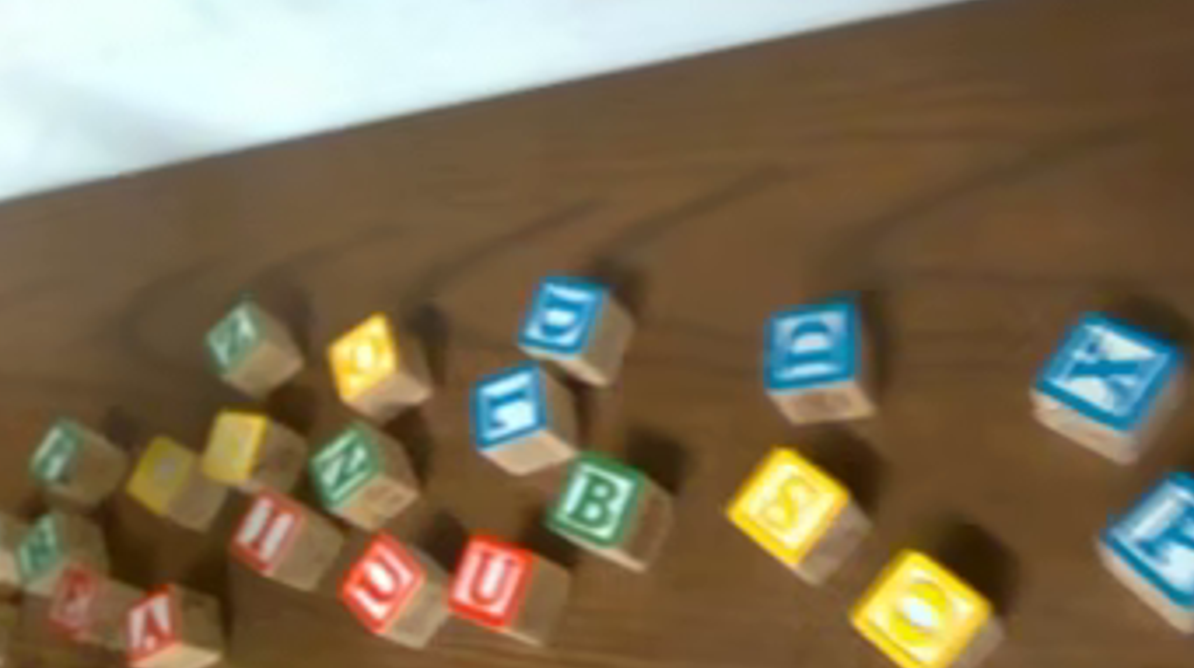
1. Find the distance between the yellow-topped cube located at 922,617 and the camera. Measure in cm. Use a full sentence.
In camera coordinates, the yellow-topped cube located at 922,617 has a depth of 33.9 cm.
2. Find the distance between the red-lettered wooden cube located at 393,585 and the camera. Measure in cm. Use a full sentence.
In camera coordinates, the red-lettered wooden cube located at 393,585 has a depth of 43.8 cm.
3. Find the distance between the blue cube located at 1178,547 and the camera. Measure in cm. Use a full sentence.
In camera coordinates, the blue cube located at 1178,547 has a depth of 31.1 cm.
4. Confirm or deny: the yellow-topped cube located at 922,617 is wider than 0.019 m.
yes
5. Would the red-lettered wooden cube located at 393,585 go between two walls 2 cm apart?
no
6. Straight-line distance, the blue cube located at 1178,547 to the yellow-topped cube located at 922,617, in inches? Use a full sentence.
The distance from the blue cube located at 1178,547 to the yellow-topped cube located at 922,617 is 2.8 in.
